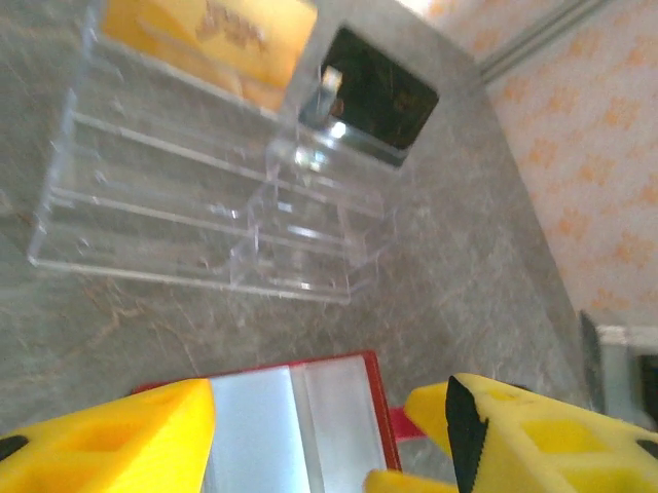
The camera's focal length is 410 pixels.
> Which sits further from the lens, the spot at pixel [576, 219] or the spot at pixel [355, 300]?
the spot at pixel [576, 219]
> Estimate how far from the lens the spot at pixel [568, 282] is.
0.671 m
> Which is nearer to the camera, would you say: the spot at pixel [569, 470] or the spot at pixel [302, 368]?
the spot at pixel [569, 470]
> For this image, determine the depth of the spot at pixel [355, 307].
0.303 m
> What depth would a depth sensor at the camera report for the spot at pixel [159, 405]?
0.077 m
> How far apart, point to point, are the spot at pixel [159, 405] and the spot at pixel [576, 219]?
0.756 m
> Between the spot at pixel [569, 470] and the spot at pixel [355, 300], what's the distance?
0.250 m
